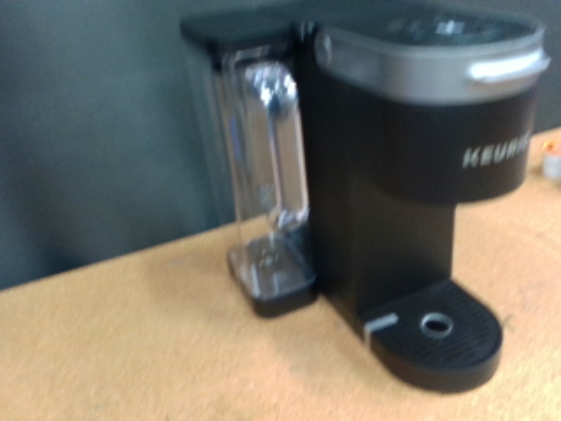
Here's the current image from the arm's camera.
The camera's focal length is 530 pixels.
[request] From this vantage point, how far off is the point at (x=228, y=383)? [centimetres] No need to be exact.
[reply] Approx. 51 centimetres.
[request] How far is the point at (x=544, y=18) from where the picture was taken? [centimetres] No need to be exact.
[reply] Approx. 81 centimetres.
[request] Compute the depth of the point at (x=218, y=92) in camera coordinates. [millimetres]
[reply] Approx. 452 millimetres.
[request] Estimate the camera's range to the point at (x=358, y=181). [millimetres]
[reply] Approx. 451 millimetres.
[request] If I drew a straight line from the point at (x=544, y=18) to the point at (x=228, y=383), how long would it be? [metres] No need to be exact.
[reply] Approx. 0.70 metres.
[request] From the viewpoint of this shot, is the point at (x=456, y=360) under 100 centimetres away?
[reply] Yes.
